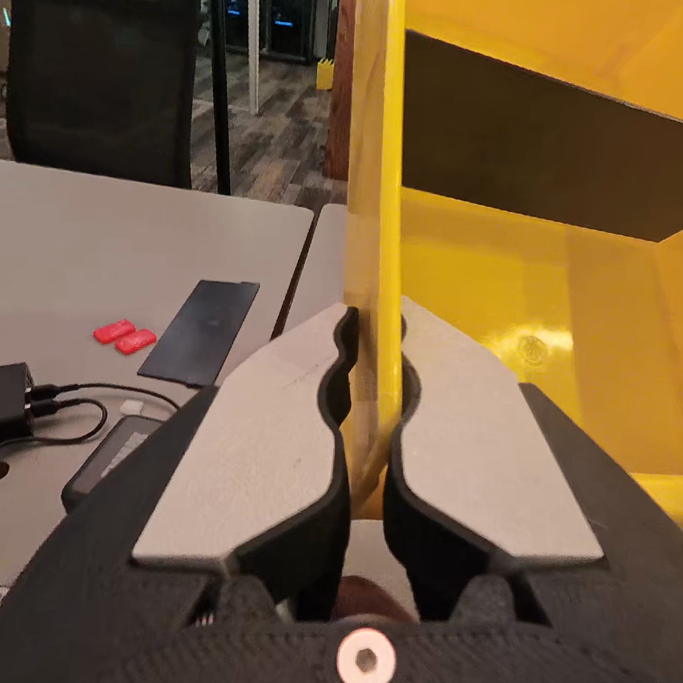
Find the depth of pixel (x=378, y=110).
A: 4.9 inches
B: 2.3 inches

A: 4.9 inches

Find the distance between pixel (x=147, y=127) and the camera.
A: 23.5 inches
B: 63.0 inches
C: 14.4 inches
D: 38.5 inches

D: 38.5 inches

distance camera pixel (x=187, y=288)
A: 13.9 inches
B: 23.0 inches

B: 23.0 inches

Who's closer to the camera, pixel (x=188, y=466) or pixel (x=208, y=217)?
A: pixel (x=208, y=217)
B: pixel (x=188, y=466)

B: pixel (x=188, y=466)

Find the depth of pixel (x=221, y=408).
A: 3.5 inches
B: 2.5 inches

A: 3.5 inches

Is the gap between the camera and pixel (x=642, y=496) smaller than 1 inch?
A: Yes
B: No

B: No

